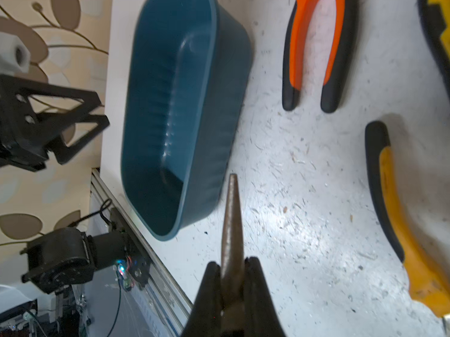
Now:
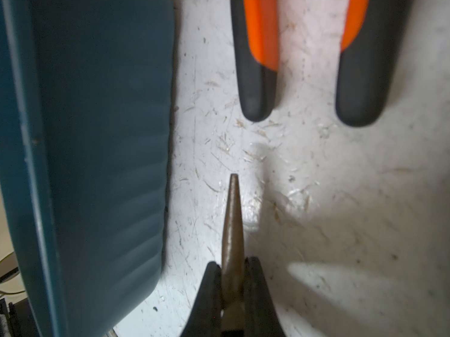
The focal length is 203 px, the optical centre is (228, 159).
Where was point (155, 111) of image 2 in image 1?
[236, 104]
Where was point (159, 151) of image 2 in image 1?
[233, 126]
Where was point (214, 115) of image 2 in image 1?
[265, 109]
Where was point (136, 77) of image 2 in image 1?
[233, 87]
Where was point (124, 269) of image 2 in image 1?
[206, 185]
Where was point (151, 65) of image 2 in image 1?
[239, 82]
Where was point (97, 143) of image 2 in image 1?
[215, 113]
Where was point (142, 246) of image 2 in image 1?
[215, 177]
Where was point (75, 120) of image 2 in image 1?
[213, 101]
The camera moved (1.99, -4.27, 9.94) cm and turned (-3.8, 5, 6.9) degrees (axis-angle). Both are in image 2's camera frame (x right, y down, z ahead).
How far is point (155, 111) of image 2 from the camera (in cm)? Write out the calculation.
Same point in image 1: (236, 104)
Lens distortion: small
Without the rotation = (236, 104) rotated by (3.8, -5, -6.9) degrees = (211, 90)
Disparity in x = 211 - 155 = 56 px
Pixels from centre = 211 - 228 = -17 px
Depth = (focal length * move right - pixels from centre * move ahead) / disparity = (203 * 1.99 - (-17) * 9.94) / 56 = (403.97 - (-168.98)) / 56 = 572.95 / 56 = 10.2 cm
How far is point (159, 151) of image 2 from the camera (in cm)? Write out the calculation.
Same point in image 1: (233, 126)
Lens distortion: small
Without the rotation = (233, 126) rotated by (3.8, -5, -6.9) degrees = (210, 113)
Disparity in x = 210 - 159 = 51 px
Pixels from centre = 210 - 228 = -18 px
Depth = (focal length * move right - pixels from centre * move ahead) / disparity = (203 * 1.99 - (-18) * 9.94) / 51 = (403.97 - (-178.92)) / 51 = 582.89 / 51 = 11.4 cm
